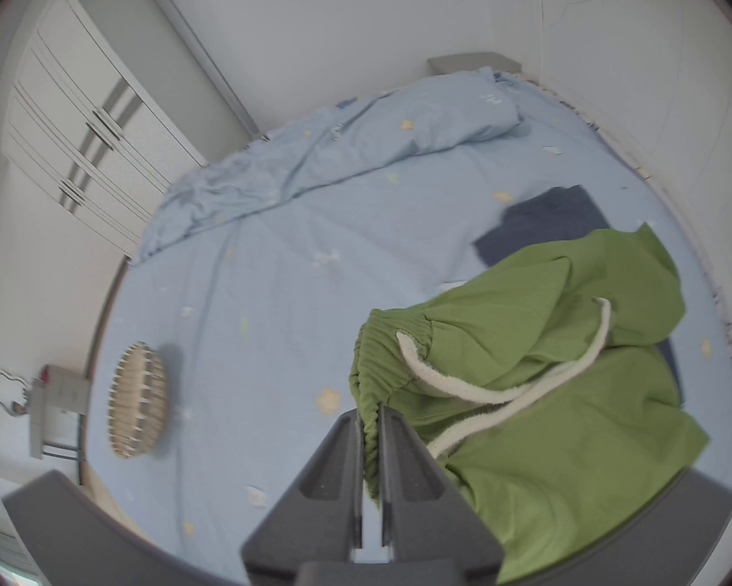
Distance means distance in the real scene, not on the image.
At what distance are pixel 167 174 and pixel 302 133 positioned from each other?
3.367 ft

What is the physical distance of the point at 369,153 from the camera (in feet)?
1.56

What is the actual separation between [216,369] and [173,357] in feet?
0.59

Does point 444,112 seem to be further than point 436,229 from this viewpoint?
Yes

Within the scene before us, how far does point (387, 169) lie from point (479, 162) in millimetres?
199

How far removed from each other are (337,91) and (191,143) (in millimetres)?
856

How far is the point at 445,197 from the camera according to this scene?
1.273 ft

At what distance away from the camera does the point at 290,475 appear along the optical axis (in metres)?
0.26

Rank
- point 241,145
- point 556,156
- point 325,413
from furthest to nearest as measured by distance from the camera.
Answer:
point 241,145 → point 556,156 → point 325,413

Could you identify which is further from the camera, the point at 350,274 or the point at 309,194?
the point at 309,194

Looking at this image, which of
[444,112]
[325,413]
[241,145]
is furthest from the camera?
[241,145]

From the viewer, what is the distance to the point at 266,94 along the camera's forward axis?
41.18 inches

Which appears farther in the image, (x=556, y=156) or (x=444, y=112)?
(x=444, y=112)

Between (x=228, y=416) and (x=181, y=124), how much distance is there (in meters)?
1.29

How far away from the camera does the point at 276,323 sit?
1.232ft

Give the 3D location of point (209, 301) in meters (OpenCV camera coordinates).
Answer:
(-0.358, 0.019, 0.462)

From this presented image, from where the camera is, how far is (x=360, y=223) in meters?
0.42

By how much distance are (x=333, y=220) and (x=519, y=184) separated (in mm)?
366

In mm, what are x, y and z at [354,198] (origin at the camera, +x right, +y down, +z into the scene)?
(-23, -197, 459)

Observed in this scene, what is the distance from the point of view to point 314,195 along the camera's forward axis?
50.9 cm

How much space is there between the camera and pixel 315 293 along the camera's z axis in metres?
0.38

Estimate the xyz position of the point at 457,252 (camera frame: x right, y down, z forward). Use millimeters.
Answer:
(139, -62, 332)

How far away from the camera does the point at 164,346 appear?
0.46 m
